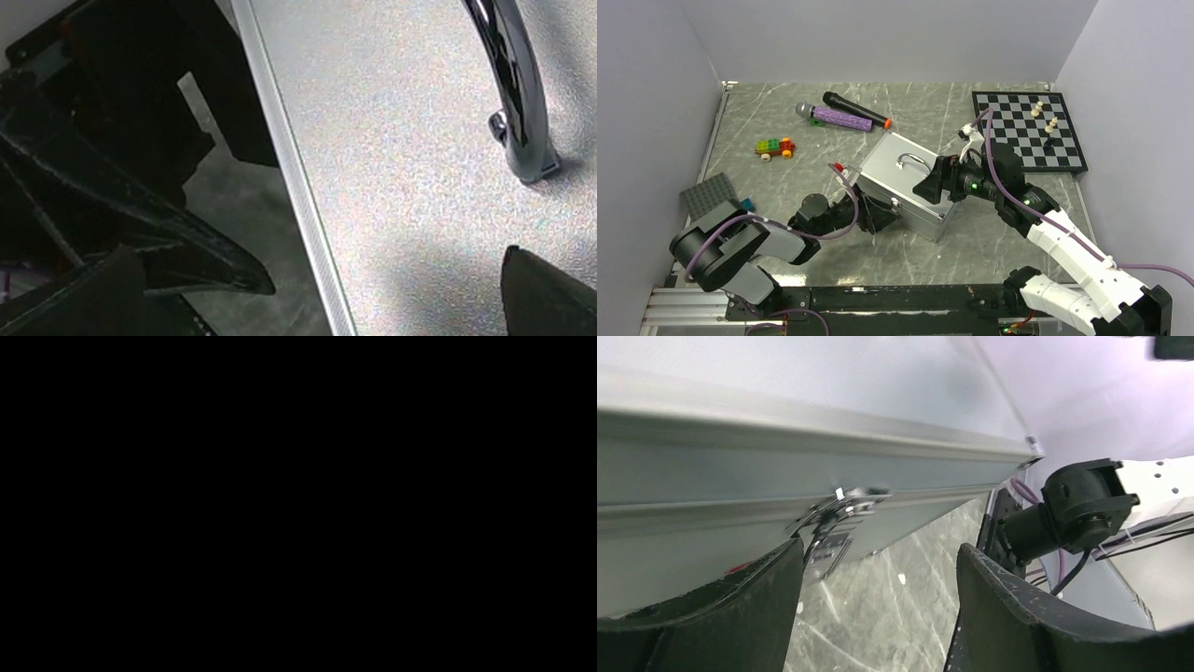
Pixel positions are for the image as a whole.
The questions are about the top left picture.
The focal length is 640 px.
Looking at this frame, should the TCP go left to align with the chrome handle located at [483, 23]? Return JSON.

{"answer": false}

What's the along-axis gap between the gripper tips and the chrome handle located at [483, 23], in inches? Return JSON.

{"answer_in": 1.5}

